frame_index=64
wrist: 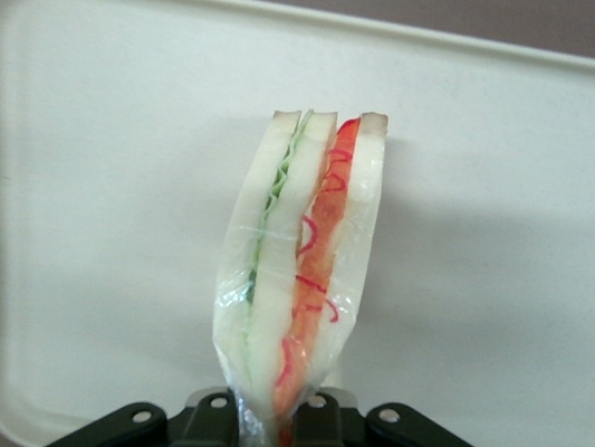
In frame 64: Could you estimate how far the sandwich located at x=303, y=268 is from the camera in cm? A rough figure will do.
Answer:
13
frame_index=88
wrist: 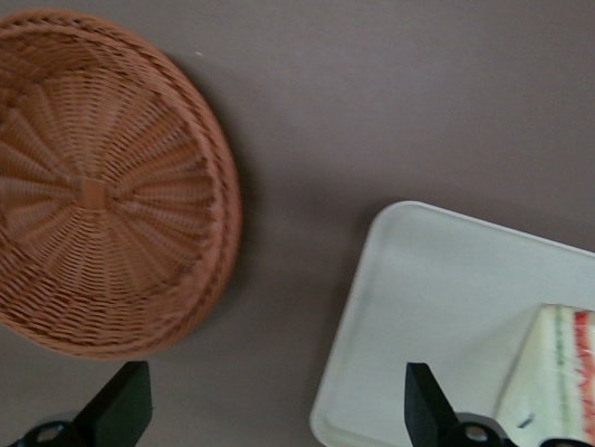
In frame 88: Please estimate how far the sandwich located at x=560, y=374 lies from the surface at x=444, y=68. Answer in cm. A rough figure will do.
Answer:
26
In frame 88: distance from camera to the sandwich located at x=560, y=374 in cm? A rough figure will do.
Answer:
34
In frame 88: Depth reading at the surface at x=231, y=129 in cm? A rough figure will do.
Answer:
38
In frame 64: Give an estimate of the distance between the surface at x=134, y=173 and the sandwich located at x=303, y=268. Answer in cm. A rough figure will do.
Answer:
14
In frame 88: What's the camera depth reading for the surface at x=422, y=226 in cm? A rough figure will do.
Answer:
37
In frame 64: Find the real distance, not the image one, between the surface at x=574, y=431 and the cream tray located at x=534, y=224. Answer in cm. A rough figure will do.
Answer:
13
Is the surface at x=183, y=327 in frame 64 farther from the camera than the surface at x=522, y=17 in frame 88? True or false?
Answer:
False.
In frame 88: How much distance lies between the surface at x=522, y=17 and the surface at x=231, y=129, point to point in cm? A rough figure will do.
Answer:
25
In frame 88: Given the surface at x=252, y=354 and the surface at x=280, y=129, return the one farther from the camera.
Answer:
surface at x=252, y=354
